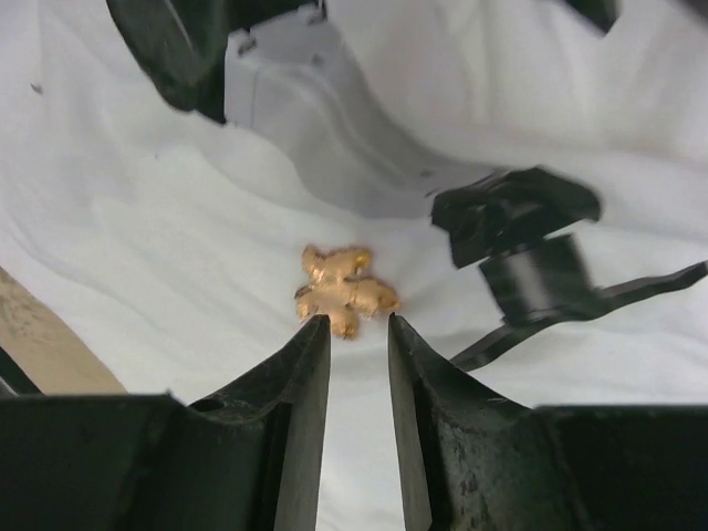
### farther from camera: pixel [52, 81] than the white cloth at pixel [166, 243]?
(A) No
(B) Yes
(A) No

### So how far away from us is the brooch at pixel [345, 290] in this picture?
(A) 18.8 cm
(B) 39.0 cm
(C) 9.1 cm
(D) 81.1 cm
(A) 18.8 cm

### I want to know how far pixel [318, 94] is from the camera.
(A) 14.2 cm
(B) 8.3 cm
(A) 14.2 cm

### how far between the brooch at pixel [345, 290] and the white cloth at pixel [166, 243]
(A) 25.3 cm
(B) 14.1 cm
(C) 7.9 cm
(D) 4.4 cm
(C) 7.9 cm

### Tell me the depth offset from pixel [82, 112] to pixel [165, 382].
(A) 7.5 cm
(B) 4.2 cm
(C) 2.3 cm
(A) 7.5 cm

